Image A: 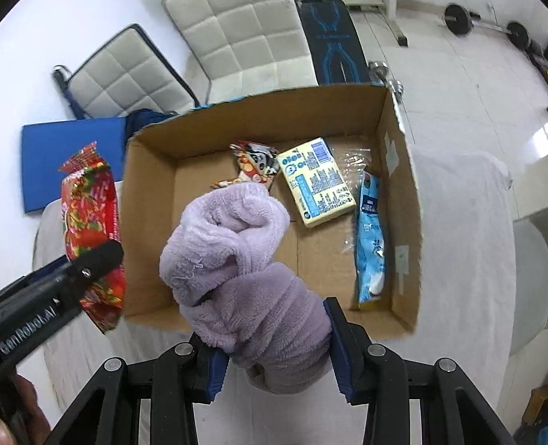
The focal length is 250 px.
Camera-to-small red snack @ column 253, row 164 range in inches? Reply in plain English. Measured from the camera, the small red snack @ column 253, row 164 is 12.3 inches away.
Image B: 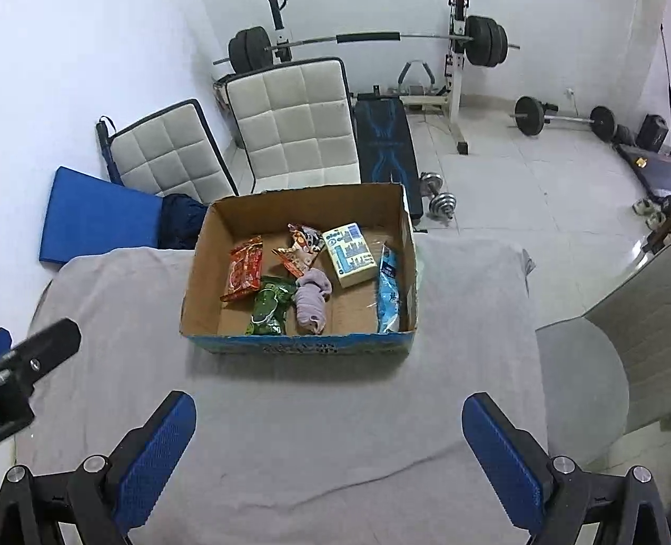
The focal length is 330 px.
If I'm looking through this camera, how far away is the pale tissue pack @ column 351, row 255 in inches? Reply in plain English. The camera sees the pale tissue pack @ column 351, row 255 at a depth of 20.4 inches.
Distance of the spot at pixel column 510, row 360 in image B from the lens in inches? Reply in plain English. Measured from the camera, the spot at pixel column 510, row 360 in image B is 17.3 inches away.
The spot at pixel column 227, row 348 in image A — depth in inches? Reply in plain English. The distance between the lens and the spot at pixel column 227, row 348 in image A is 3.1 inches.
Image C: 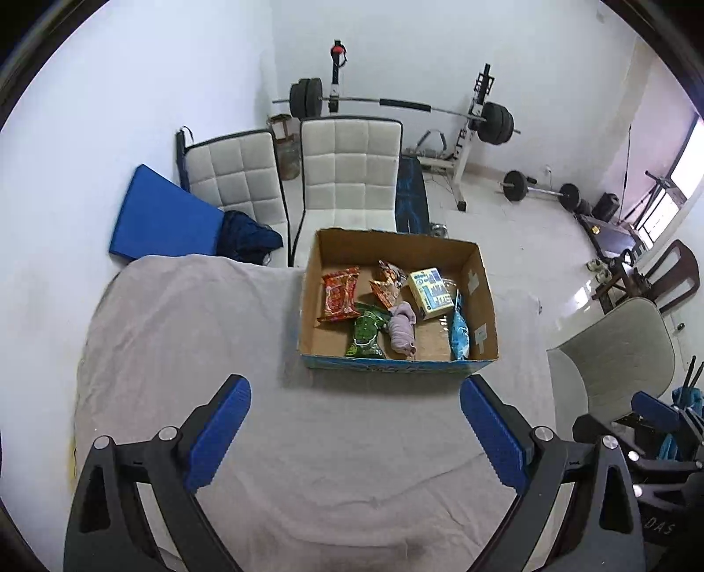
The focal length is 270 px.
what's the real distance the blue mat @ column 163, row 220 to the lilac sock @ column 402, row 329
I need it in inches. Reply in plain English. The segment joining the blue mat @ column 163, row 220 and the lilac sock @ column 402, row 329 has a length of 30.8 inches.
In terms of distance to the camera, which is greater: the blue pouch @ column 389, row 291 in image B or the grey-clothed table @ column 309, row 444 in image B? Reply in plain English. Depth comparison of the blue pouch @ column 389, row 291 in image B and the grey-clothed table @ column 309, row 444 in image B: the farther is the blue pouch.
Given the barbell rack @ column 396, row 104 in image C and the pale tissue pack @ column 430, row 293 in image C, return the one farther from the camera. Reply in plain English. Of the barbell rack @ column 396, row 104 in image C and the pale tissue pack @ column 430, row 293 in image C, the one sitting further away is the barbell rack.
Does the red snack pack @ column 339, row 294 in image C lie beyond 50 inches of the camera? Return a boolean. false
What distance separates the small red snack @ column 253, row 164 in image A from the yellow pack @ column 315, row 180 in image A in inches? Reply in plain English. Taking depth into account, the small red snack @ column 253, row 164 in image A and the yellow pack @ column 315, row 180 in image A are 3.4 inches apart.
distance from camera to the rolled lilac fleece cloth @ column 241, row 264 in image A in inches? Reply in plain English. Measured from the camera, the rolled lilac fleece cloth @ column 241, row 264 in image A is 3.3 inches away.
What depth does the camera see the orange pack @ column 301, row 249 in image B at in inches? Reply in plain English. The camera is separated from the orange pack @ column 301, row 249 in image B by 21.8 inches.
